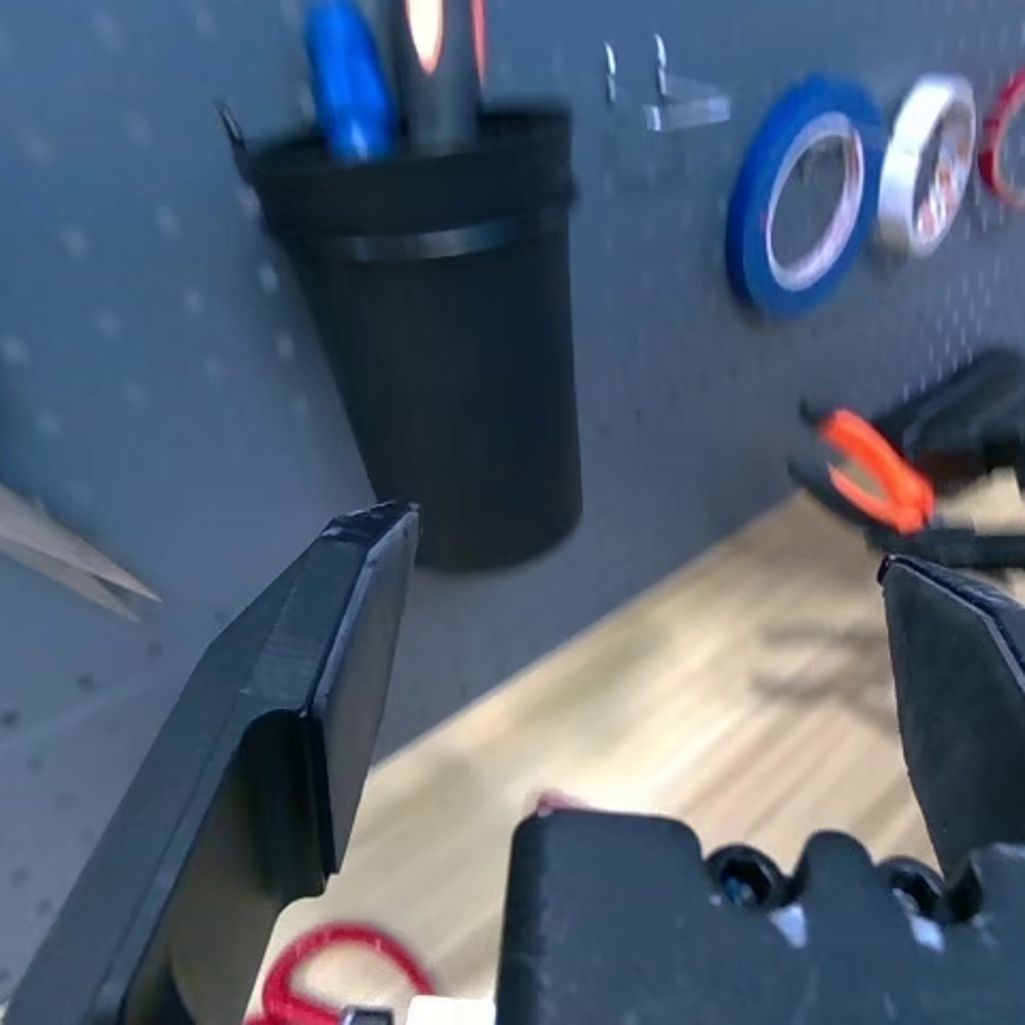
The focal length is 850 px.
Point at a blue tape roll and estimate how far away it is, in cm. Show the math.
Pixel: (823, 112)
Edge pixels: (759, 308), (855, 82)
Size in the image = √((855 - 759)² + (308 - 82)²) = 246 px
Real size ≈ 12.2 cm
Depth = focal length × real size / size in the image = 850 × 12.2 / 246 = 42.2 cm
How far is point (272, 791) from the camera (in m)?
0.085
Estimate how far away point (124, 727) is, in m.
0.303
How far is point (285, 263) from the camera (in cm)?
27.2
